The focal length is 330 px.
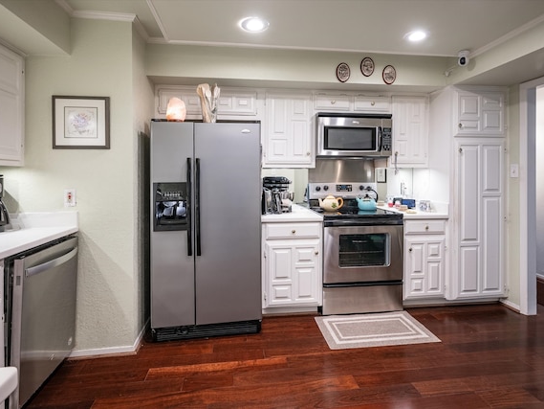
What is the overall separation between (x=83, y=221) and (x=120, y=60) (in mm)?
1175

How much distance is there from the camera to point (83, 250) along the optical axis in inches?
92.2

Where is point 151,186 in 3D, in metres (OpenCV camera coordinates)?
(-0.91, -0.14, 2.49)

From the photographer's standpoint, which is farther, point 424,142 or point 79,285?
point 424,142

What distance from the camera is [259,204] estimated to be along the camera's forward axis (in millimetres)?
2648

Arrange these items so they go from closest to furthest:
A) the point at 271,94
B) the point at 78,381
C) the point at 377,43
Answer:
1. the point at 78,381
2. the point at 377,43
3. the point at 271,94

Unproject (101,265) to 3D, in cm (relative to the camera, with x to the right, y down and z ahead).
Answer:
(-122, 44, 237)

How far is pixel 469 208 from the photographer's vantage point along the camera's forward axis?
3.14m

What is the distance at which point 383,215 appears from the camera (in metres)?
3.04

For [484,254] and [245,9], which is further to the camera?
[484,254]

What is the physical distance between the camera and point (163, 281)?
99.7 inches

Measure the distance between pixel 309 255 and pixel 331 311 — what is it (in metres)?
0.57

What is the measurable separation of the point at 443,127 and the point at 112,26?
9.86ft

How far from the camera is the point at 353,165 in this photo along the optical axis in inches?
142

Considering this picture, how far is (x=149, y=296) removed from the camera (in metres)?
2.80

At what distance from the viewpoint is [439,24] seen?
238cm

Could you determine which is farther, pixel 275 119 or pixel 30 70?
pixel 275 119

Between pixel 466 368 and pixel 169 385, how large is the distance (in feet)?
6.32

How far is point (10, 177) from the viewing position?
226 centimetres

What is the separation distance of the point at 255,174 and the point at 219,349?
1353 millimetres

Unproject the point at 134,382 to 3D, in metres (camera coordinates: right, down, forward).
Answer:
(-0.86, 1.11, 2.05)

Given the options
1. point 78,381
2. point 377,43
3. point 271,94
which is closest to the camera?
point 78,381

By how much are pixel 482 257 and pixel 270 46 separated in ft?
9.25
